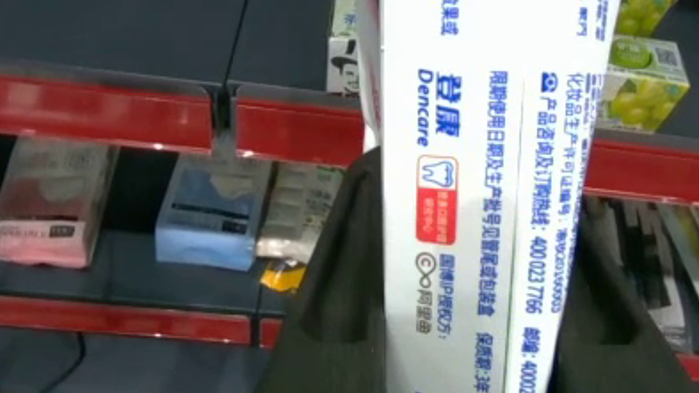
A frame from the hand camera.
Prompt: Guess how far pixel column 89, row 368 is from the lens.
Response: Approximately 108.8 centimetres.

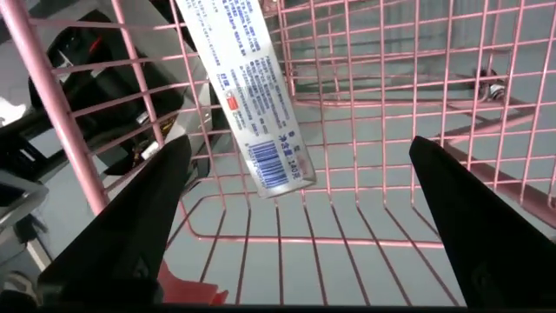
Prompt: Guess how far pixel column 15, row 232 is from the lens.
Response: Approximately 119.4 centimetres.

